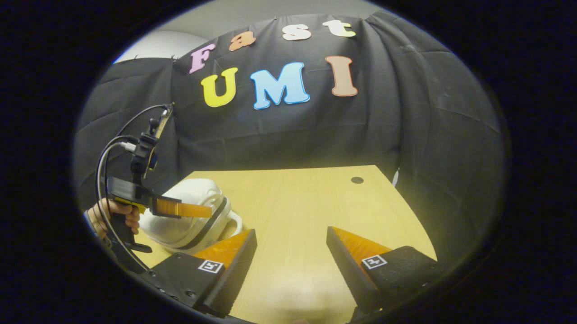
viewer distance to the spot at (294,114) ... 0.789m.
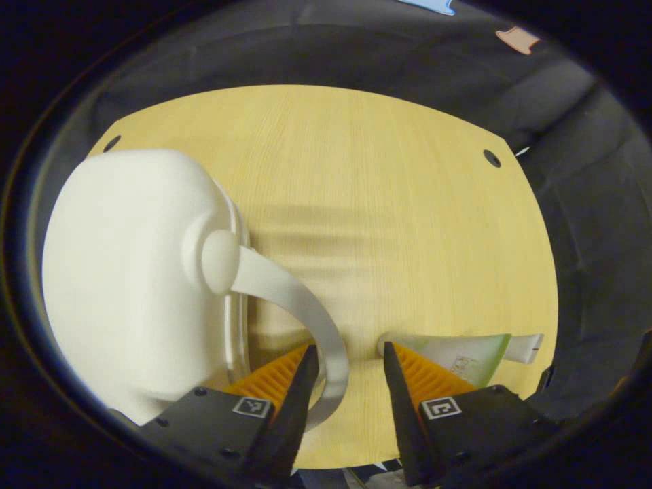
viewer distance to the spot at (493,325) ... 0.253m.
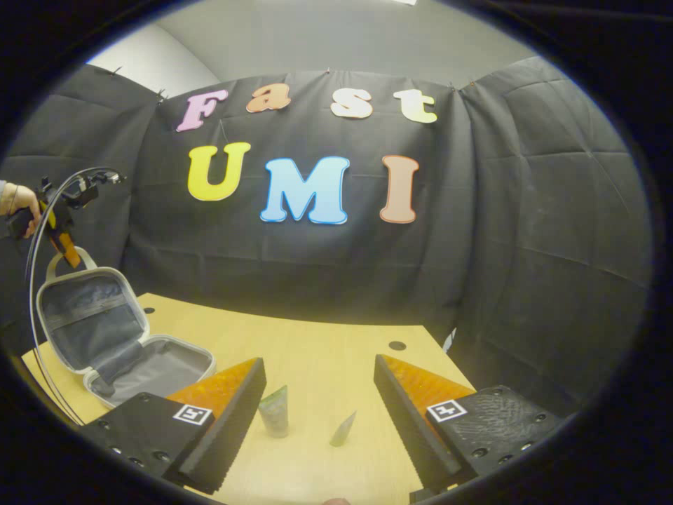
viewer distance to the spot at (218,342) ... 0.515m.
